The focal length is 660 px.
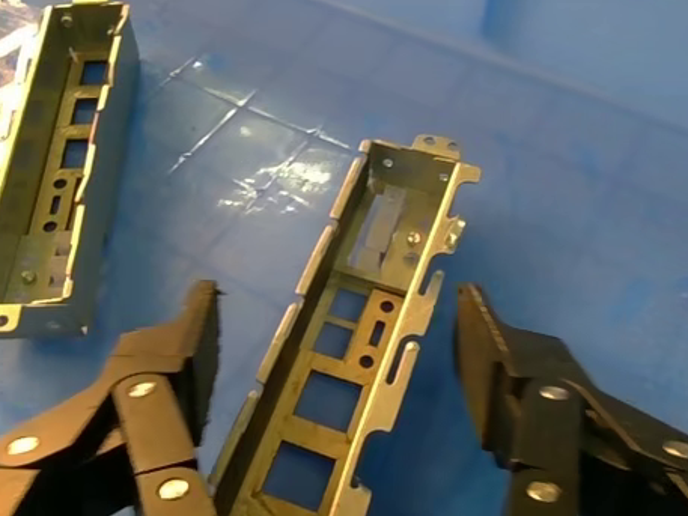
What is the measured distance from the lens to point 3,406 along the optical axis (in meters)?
0.17

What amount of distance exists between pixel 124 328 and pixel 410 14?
0.524ft

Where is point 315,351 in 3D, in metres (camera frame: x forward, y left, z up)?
(0.178, 0.008, -0.025)

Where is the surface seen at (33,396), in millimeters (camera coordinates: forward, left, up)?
(174, 86, -38)

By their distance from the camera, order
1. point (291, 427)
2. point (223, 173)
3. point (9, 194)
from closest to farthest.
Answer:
1. point (291, 427)
2. point (9, 194)
3. point (223, 173)

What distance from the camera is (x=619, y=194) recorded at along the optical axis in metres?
0.21

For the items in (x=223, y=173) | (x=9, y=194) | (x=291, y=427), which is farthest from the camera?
(x=223, y=173)

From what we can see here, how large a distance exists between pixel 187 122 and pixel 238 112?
19 mm

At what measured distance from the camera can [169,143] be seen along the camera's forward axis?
0.747 ft

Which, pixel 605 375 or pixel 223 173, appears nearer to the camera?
pixel 605 375

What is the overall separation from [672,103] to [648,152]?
0.02 m

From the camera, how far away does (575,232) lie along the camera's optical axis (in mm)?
207

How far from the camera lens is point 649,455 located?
0.10 metres

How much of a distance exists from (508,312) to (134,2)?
0.650ft

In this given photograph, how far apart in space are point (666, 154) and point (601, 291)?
0.06m

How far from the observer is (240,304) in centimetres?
19.2

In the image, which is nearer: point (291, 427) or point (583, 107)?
point (291, 427)

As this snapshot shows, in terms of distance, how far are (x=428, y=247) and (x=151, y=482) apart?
10.0 centimetres

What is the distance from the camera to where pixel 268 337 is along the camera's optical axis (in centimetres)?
18.6

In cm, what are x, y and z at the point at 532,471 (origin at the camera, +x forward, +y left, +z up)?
(9.6, -2.7, -3.1)

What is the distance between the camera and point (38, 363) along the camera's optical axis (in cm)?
17.9

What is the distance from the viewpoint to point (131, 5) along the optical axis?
27.1 cm

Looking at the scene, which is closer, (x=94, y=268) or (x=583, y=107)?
(x=94, y=268)
